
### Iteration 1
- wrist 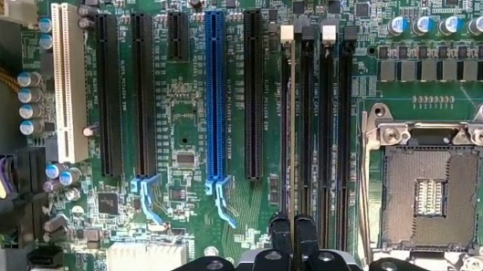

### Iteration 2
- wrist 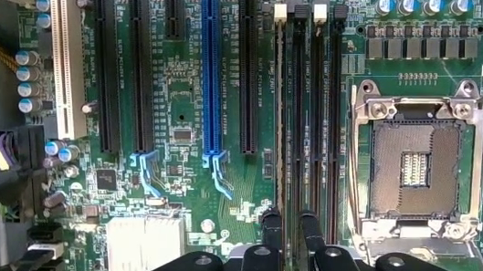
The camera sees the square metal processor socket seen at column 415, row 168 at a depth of 206 mm.
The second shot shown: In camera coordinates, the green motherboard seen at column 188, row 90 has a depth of 209 mm.
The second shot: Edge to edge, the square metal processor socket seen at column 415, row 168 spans 48 mm.
